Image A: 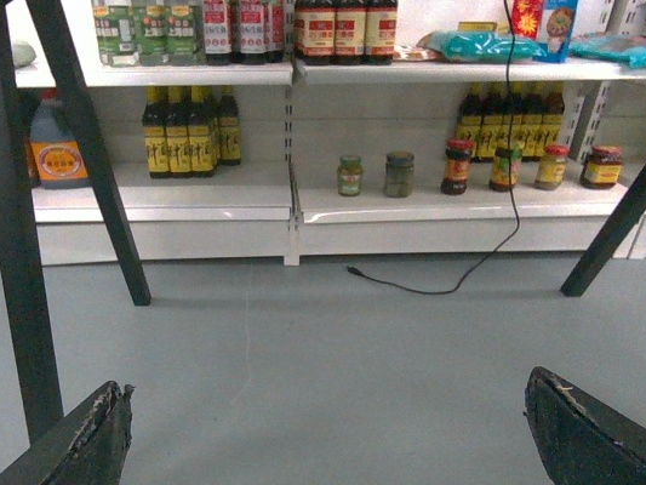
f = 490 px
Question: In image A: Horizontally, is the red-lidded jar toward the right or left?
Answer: Right

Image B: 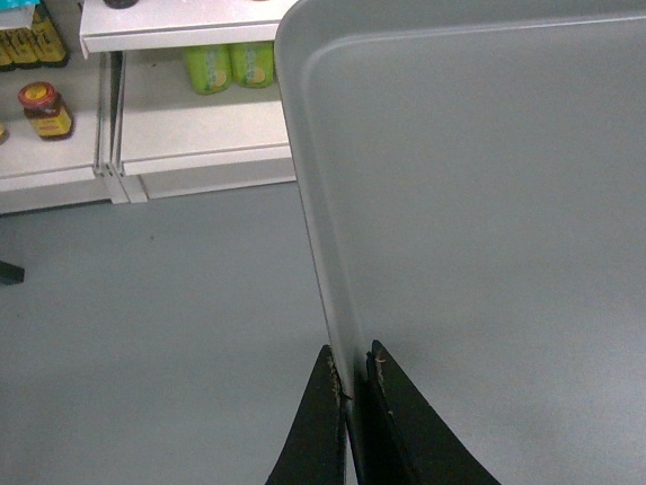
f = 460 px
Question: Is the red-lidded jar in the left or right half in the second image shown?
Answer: Left

